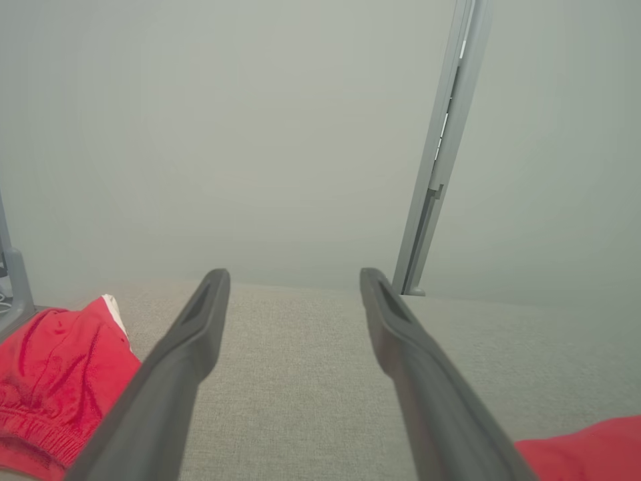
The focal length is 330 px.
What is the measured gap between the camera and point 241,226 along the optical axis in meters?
0.765

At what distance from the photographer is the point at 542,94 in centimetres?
69.7

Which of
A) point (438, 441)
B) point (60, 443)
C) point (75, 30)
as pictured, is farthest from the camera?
point (75, 30)

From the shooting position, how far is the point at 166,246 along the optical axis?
0.776 meters

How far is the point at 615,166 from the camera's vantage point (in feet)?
2.484

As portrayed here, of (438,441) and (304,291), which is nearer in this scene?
(438,441)

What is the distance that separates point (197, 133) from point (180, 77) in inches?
4.47

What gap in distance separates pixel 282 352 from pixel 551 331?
369 millimetres

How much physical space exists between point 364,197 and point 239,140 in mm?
302

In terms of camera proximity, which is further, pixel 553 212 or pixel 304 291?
pixel 553 212

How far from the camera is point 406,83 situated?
67.2 centimetres

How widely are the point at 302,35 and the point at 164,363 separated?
702 mm

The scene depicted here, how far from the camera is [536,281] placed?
0.860 meters

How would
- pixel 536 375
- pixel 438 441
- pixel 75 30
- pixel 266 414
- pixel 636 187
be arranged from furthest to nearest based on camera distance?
pixel 636 187 → pixel 75 30 → pixel 536 375 → pixel 266 414 → pixel 438 441

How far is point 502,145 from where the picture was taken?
2.404ft

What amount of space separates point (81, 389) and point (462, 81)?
2.553ft

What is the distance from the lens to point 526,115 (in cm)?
71.2

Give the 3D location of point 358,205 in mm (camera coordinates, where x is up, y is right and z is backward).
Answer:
(78, 86, -760)

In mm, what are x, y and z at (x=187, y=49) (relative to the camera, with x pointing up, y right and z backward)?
(377, -261, -625)

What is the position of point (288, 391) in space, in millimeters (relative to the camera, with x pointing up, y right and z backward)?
(-132, -29, -291)

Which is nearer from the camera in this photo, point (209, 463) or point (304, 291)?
point (209, 463)

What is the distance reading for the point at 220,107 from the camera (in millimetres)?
668

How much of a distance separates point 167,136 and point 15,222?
0.452 metres
